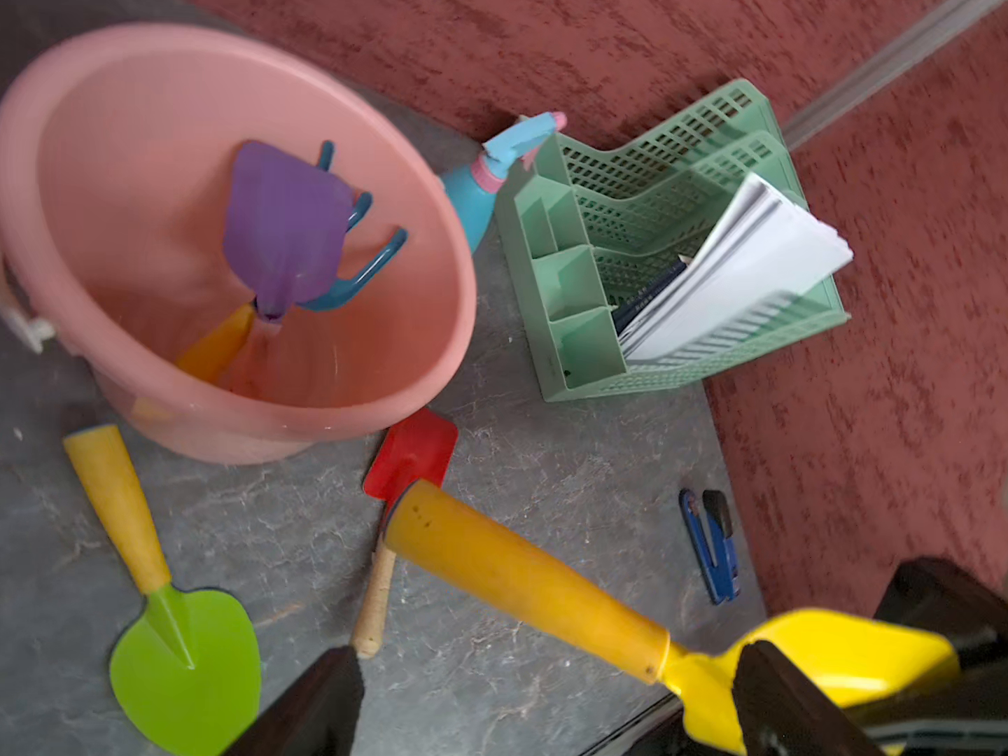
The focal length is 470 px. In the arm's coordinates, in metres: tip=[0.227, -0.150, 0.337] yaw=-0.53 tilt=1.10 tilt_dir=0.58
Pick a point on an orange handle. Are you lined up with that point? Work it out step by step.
Orange handle: at (521, 579)
Spot straight below the gripper: (232, 653)
Error right in the image: about 0.030 m
Error up in the image: about 0.022 m
Image right, in the arm's axes = (cos(yaw), sin(yaw)) = (cos(-0.53), sin(-0.53)) = (0.863, -0.506)
Image up, in the arm's axes = (-sin(yaw), cos(yaw)) = (0.506, 0.863)
Move = error right * image right + error up * image up = 0.030 * (0.863, -0.506) + 0.022 * (0.506, 0.863) = (0.037, 0.004) m
Goal = tip + move = (0.227, -0.150) + (0.037, 0.004) = (0.264, -0.146) m
Length of the move = sqrt(0.037^2 + 0.004^2) = 0.037 m
Lined up (within 0.02 m)? 0.037 >= 0.02, so no
